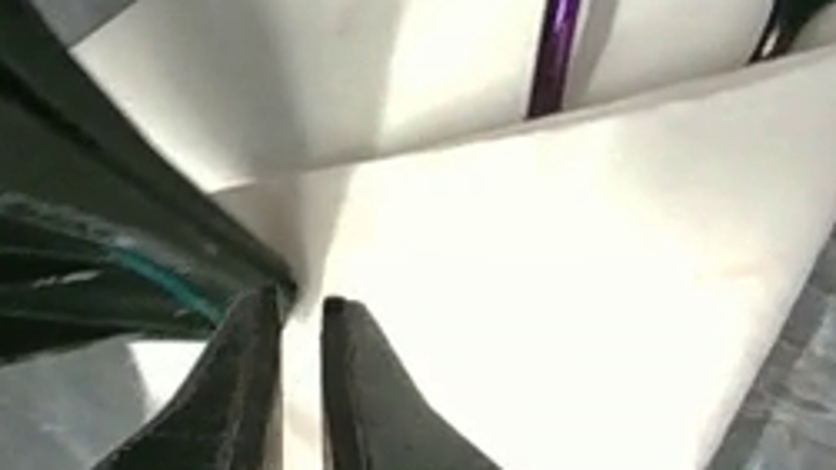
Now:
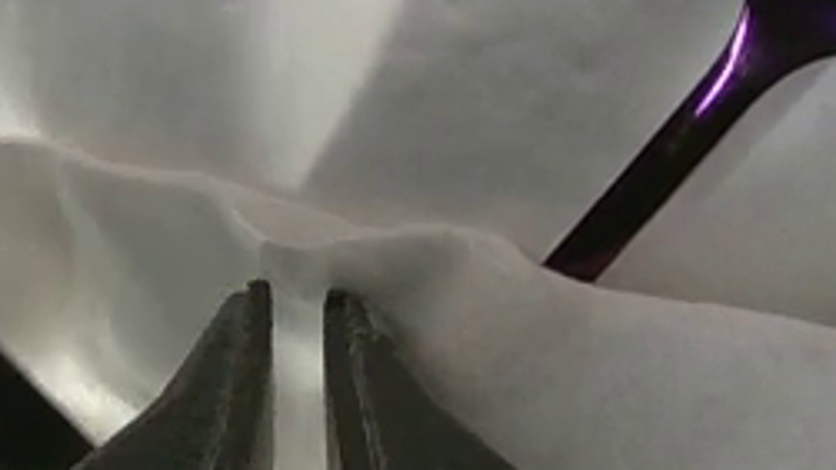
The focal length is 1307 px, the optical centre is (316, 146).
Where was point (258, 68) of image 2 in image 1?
[385, 69]
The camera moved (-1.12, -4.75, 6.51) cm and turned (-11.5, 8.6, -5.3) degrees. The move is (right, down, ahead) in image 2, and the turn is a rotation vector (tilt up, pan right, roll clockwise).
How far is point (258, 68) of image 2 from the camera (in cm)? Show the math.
Same point in image 1: (385, 69)
Lens distortion: small
Without the rotation = (385, 69) rotated by (11.5, -8.6, 5.3) degrees = (207, -204)
Disparity in y = -204 - 68 = -272 px
Pixels from centre = -204 - 146 = -350 px
Depth = (focal length * move down - pixels from centre * move ahead) / disparity = (1307 * (-4.75) - (-350) * 6.51) / (-272) = (-6208.25 - (-2278.5)) / (-272) = -3929.75 / (-272) = 14.4 cm
